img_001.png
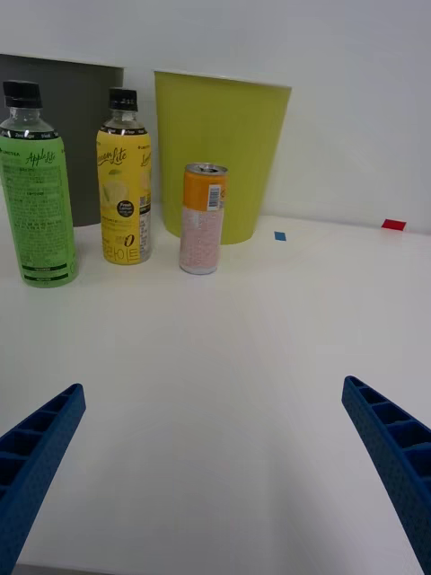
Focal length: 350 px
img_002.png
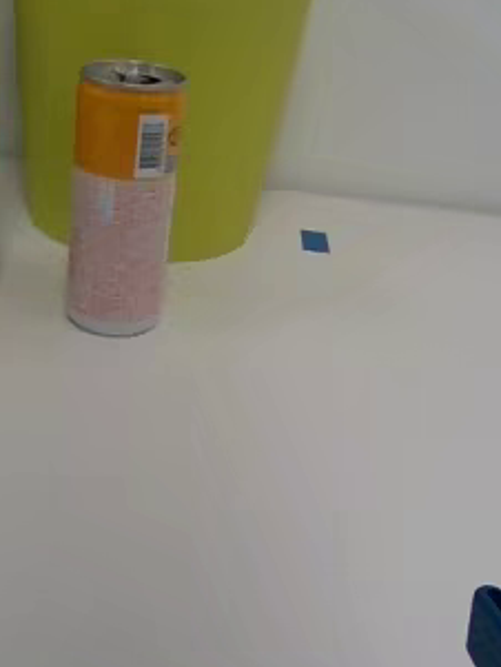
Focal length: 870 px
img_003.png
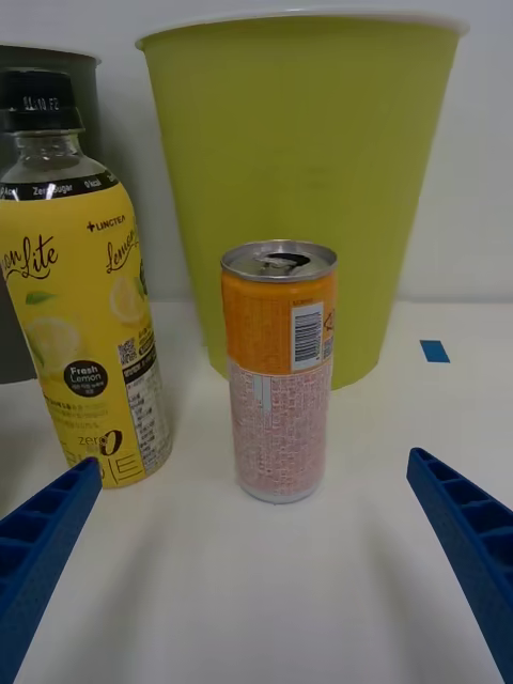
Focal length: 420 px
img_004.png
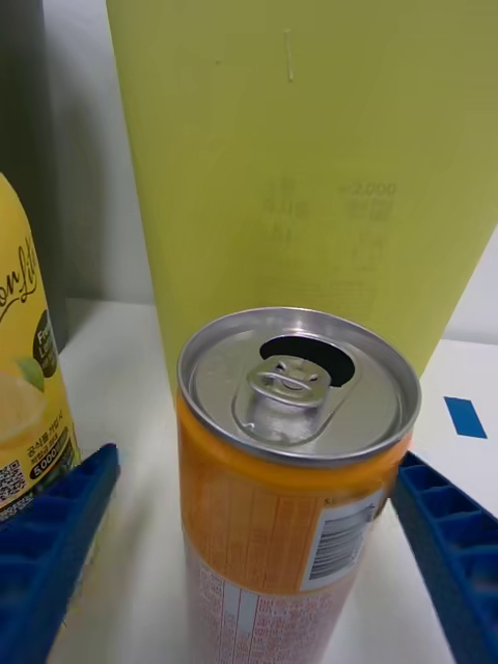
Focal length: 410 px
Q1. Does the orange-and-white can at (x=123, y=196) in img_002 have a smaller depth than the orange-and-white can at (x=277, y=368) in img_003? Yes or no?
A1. no

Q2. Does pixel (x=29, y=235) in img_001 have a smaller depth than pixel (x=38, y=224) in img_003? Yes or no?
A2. no

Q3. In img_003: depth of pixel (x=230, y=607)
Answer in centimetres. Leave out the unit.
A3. 18.6

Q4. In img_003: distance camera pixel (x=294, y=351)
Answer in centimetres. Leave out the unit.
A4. 18.0

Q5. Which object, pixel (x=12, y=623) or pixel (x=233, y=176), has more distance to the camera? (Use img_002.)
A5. pixel (x=233, y=176)

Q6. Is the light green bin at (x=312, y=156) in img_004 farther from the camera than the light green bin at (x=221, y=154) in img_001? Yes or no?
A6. no

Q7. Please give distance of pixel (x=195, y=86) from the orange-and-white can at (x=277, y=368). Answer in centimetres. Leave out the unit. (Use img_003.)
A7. 15.6

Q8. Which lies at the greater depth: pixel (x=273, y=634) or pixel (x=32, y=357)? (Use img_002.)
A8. pixel (x=32, y=357)

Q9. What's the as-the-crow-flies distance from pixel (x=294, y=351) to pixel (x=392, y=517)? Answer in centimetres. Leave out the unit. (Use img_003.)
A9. 11.5

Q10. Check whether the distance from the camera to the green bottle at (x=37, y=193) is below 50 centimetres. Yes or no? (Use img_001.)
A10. yes

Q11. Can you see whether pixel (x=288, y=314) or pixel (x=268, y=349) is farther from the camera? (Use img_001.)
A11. pixel (x=288, y=314)

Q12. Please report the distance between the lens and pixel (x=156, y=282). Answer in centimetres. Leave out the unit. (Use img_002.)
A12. 45.9

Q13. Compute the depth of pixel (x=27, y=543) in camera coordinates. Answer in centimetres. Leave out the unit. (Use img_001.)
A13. 19.5

